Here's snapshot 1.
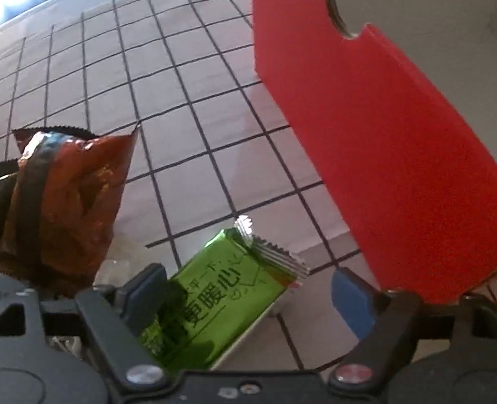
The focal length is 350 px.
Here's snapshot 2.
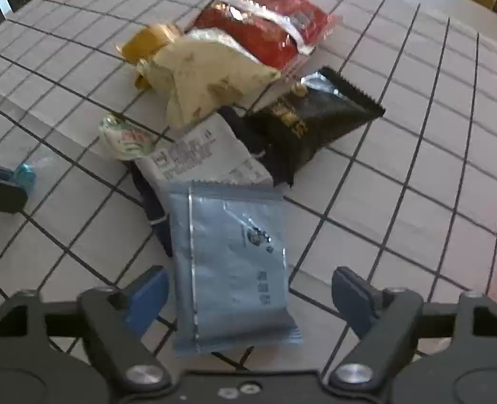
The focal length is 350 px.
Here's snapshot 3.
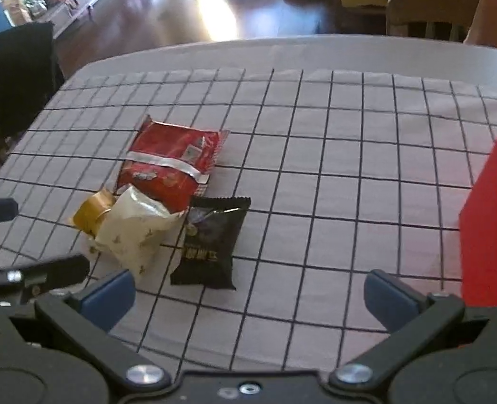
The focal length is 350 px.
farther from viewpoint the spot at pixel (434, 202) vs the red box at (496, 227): The spot at pixel (434, 202).
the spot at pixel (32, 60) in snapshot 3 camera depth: 917 millimeters.
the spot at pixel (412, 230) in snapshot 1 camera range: 127 millimeters.
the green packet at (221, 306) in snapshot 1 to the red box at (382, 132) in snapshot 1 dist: 99 millimeters.
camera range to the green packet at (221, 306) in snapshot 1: 152 millimeters.
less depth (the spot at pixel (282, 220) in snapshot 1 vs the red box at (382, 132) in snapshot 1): The red box at (382, 132) in snapshot 1.
